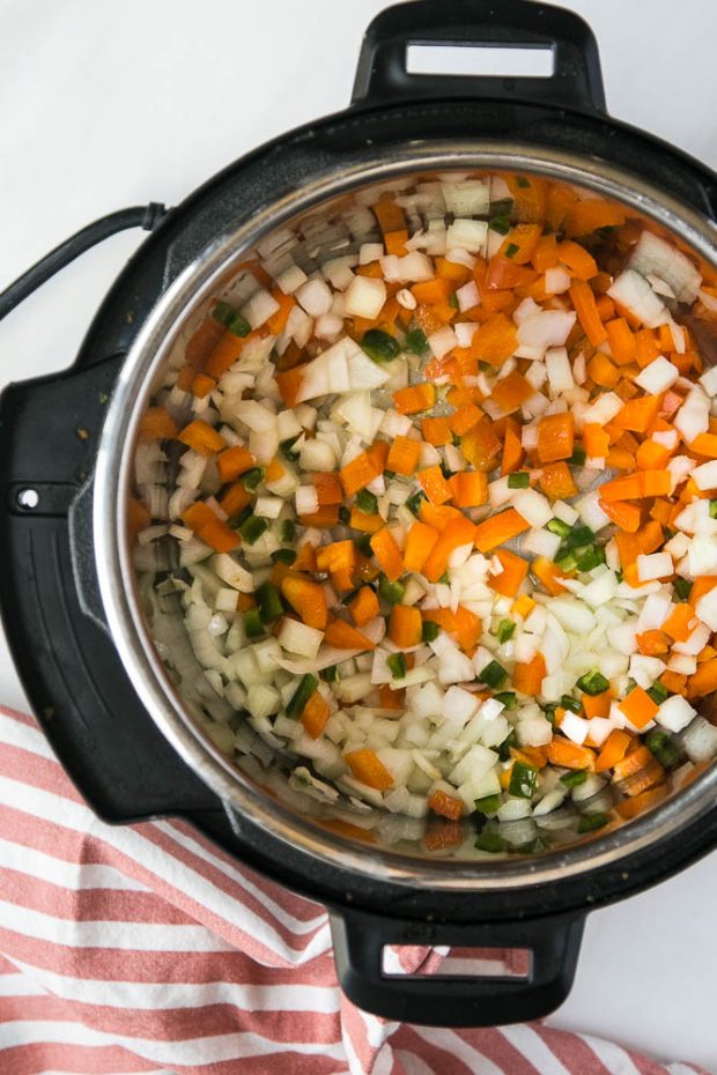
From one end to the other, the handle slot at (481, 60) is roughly 5.2 centimetres.
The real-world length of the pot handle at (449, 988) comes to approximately 7.3 centimetres.
